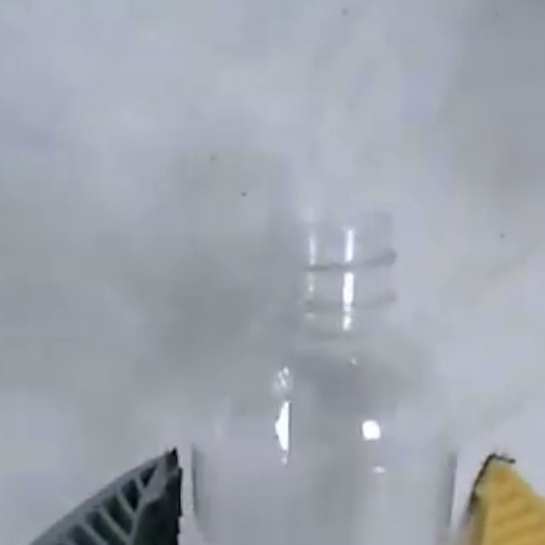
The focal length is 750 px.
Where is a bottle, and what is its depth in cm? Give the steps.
Pixel: (323, 504)
Edges: (196, 487), (443, 487)
Apparent span = 443 − 196 = 247 px
Actual span ≈ 4.6 cm
Depth = focal length × actual span ÷ apparent span = 750 × 4.6 ÷ 247 = 14.0 cm
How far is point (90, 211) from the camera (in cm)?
13.4
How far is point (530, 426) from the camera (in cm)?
14.5
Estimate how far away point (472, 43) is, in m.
0.126
